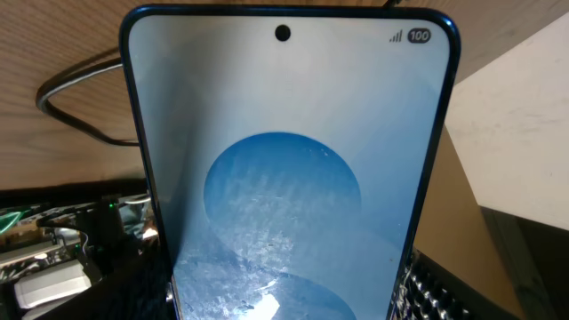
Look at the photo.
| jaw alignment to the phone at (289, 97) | 0.002 metres right, 0.055 metres up. |
